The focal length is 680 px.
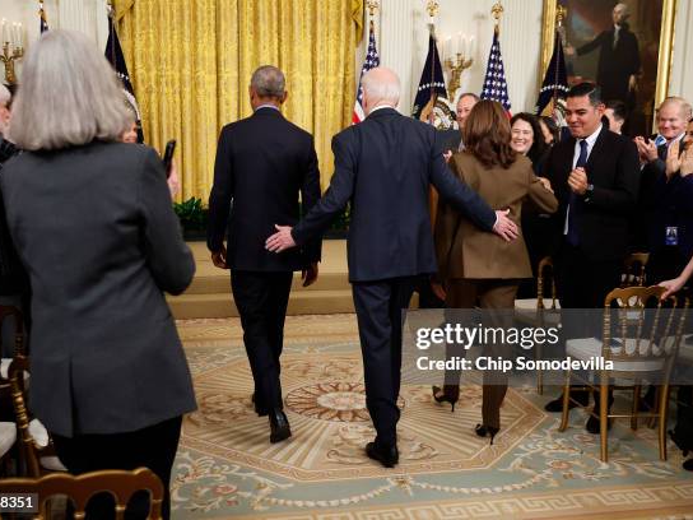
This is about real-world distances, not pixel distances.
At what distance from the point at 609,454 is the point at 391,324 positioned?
147cm

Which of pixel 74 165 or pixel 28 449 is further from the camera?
pixel 28 449

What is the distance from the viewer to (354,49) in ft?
32.5

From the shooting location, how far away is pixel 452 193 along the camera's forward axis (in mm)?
3652

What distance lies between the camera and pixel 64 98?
1689 mm

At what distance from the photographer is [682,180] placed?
4223 mm

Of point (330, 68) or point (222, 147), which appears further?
point (330, 68)

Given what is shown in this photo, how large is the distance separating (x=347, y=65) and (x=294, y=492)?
7683 millimetres

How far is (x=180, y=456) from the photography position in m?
3.76

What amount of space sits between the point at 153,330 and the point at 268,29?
8.48 metres

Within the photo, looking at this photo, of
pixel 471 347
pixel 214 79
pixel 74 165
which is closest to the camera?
pixel 74 165

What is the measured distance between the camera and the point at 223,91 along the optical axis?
9604mm

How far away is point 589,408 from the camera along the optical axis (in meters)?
4.15

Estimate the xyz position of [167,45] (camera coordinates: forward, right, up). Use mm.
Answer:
(9299, -2446, 2933)

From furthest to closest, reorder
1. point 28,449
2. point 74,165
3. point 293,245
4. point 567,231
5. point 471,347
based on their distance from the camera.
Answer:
point 471,347
point 567,231
point 293,245
point 28,449
point 74,165

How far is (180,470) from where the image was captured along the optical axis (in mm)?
3585

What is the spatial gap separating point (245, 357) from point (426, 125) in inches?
111

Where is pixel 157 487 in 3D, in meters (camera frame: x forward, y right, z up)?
(1.37, -0.38, -0.46)

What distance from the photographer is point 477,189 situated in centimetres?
387

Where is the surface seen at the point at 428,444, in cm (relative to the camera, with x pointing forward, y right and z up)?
(396, 47, -106)

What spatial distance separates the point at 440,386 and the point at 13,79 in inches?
271

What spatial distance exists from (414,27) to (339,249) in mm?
3443
